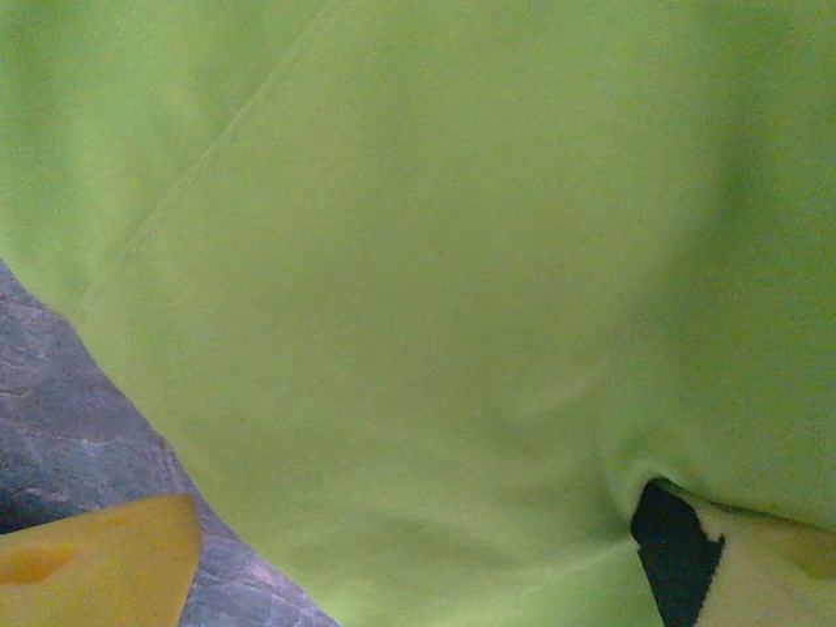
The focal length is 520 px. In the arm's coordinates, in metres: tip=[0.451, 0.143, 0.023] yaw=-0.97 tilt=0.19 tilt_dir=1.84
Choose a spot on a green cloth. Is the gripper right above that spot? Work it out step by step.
Green cloth: pixel (446, 288)
Where the gripper would land: (423, 484)
Error right in the image: about 0.004 m
Error up in the image: about 0.040 m
Image right, in the arm's axes = (cos(yaw), sin(yaw)) = (cos(-0.97), sin(-0.97)) = (0.565, -0.825)
Image up, in the arm's axes = (-sin(yaw), cos(yaw)) = (0.825, 0.565)
Move = error right * image right + error up * image up = 0.004 * (0.565, -0.825) + 0.040 * (0.825, 0.565) = (0.035, 0.019) m
Target = tip + move = (0.451, 0.143) + (0.035, 0.019) = (0.486, 0.162) m
Length of the move = sqrt(0.035^2 + 0.019^2) = 0.040 m
Lined up (within 0.02 m)? 0.040 >= 0.02, so no
